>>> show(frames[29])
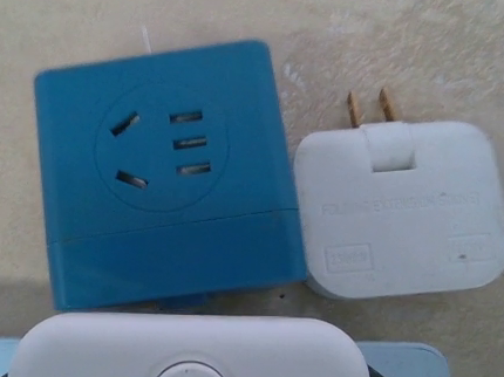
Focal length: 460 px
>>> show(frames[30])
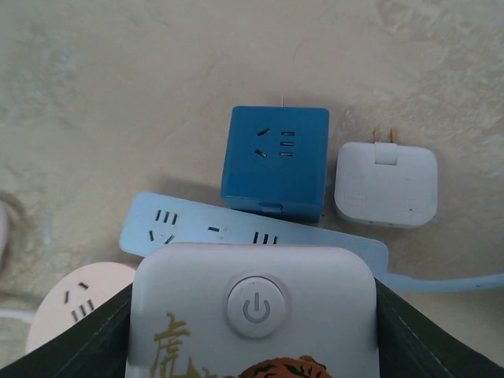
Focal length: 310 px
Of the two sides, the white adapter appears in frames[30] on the right.
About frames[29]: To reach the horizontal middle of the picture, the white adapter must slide left.
